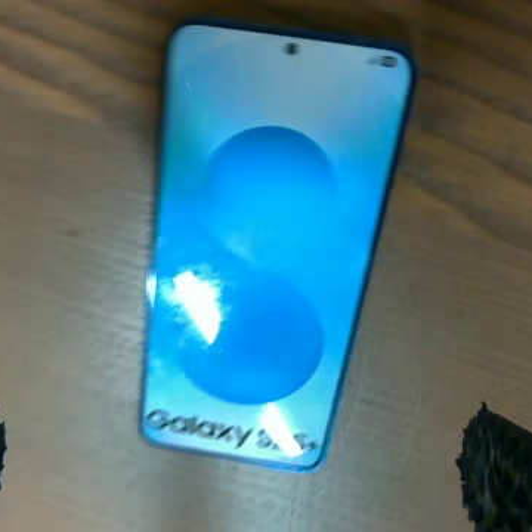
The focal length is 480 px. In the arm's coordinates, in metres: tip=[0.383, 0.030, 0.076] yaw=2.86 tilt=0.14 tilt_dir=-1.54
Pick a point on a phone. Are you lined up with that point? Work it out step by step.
Phone: at (285, 101)
Going straight down, the gripper lands at: (242, 293)
Offset right in the picture ≈ 0.013 m
Offset up in the picture ≈ 0.064 m
Picture right, in the arm's axes = (cos(yaw), sin(yaw)) = (cos(2.86), sin(2.86)) = (-0.961, 0.278)
Picture up, in the arm's axes = (-sin(yaw), cos(yaw)) = (-0.278, -0.961)
Move = offset right · picture right + offset up · picture up = 0.013 · (-0.961, 0.278) + 0.064 · (-0.278, -0.961) = (-0.030, -0.058) m
Target = tip + move = (0.383, 0.030) + (-0.030, -0.058) = (0.353, -0.028) m
Distance to move = √((-0.030)² + (-0.058)²) = 0.065 m
Lined up (within 0.02 m)? 0.065 ≥ 0.02, so no
